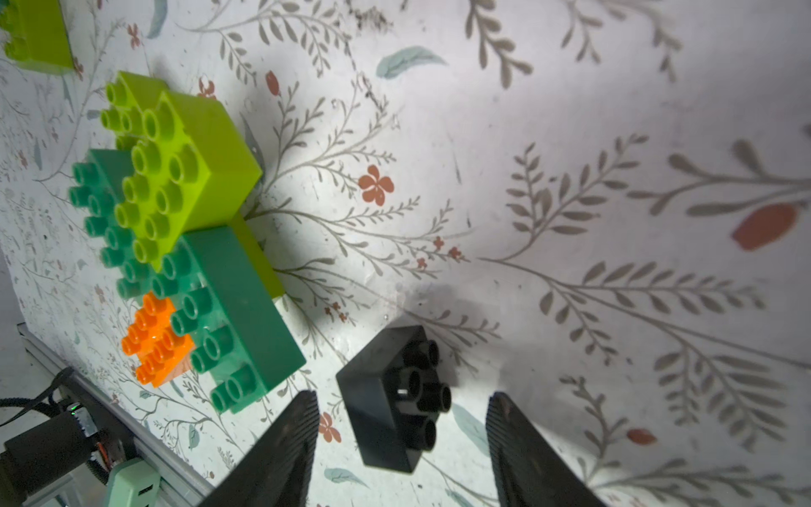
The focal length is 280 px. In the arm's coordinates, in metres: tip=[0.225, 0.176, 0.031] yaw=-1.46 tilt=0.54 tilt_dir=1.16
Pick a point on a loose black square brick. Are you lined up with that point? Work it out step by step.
Loose black square brick: pixel (395, 403)
Going straight down, the gripper lands at: (404, 410)
Error right in the image ≈ 0.003 m
Error up in the image ≈ 0.011 m
Image right, in the arm's axes = (cos(yaw), sin(yaw)) = (cos(-1.46), sin(-1.46)) = (0.111, -0.994)
Image up, in the arm's axes = (-sin(yaw), cos(yaw)) = (0.994, 0.111)
Move = error right × image right + error up × image up = 0.003 × (0.111, -0.994) + 0.011 × (0.994, 0.111) = (0.011, -0.002) m
Goal = tip + move = (0.225, 0.176) + (0.011, -0.002) = (0.236, 0.174) m
Length of the move = √(0.011² + (-0.002)²) = 0.011 m
Lined up (within 0.02 m)? 0.011 < 0.02, so yes
